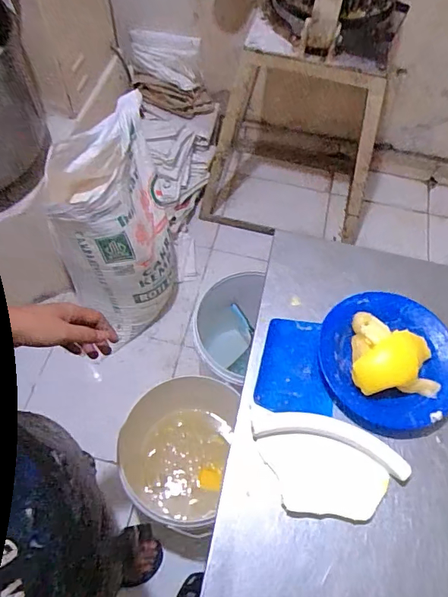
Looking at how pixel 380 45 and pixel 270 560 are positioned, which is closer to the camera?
pixel 270 560

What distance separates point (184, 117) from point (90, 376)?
102.0cm

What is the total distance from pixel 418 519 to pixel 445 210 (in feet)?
5.751

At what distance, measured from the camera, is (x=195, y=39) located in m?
1.640

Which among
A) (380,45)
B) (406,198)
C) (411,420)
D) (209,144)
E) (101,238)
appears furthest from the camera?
(406,198)

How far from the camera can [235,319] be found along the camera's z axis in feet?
4.590

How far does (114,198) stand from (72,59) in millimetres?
575

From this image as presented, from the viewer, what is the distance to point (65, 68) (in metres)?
1.286

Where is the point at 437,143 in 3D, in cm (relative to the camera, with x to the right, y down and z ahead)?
(85.6, -61.9, 177.7)

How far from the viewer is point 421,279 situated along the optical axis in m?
0.593

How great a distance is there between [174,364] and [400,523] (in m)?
1.119

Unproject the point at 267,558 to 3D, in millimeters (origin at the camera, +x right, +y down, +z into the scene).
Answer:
(43, 253, 432)

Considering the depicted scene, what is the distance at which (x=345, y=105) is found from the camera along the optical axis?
160.3 centimetres

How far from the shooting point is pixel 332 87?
1.540 m

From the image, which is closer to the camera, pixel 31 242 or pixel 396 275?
pixel 396 275

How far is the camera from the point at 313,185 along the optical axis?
188.4cm

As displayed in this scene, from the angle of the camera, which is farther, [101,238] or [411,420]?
[101,238]

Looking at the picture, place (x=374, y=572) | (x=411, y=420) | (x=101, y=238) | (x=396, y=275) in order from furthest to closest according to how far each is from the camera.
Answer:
(x=101, y=238)
(x=396, y=275)
(x=411, y=420)
(x=374, y=572)

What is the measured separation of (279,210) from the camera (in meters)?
1.860

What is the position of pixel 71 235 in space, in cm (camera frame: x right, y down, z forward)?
(-34.4, -14.2, 100.3)

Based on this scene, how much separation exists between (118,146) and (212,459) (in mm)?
848

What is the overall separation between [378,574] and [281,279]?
33.8 cm

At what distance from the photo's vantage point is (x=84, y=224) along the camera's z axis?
3.188 feet
